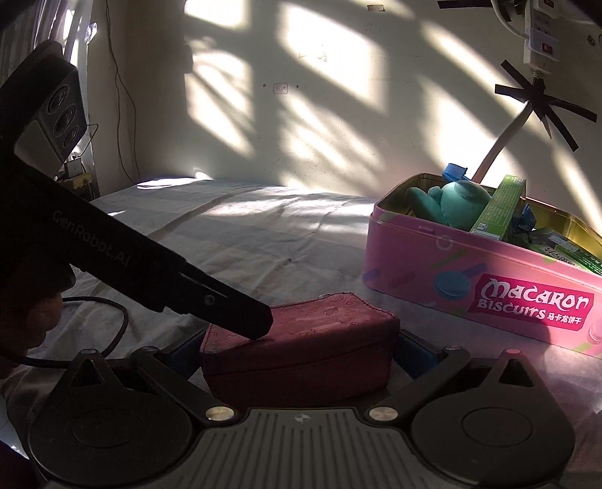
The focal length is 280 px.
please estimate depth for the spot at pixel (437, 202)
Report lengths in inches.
11.7 inches

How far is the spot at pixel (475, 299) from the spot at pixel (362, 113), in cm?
39.6 centimetres

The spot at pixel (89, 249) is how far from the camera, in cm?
6.9 centimetres

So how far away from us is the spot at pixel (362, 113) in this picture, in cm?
44.3 centimetres

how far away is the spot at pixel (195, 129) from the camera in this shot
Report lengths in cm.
59.9 centimetres

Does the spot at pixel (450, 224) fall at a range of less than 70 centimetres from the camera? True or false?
true

